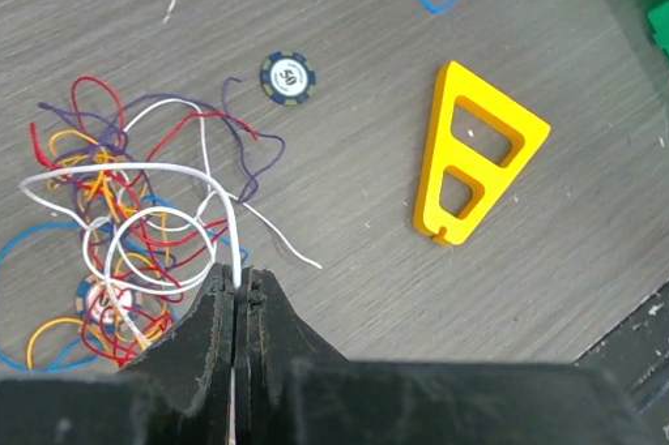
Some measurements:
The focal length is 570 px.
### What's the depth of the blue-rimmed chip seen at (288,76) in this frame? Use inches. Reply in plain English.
Looking through the camera, the blue-rimmed chip seen at (288,76) is about 15.7 in away.

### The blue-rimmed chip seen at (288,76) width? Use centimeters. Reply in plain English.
The true width of the blue-rimmed chip seen at (288,76) is 4.0 cm.

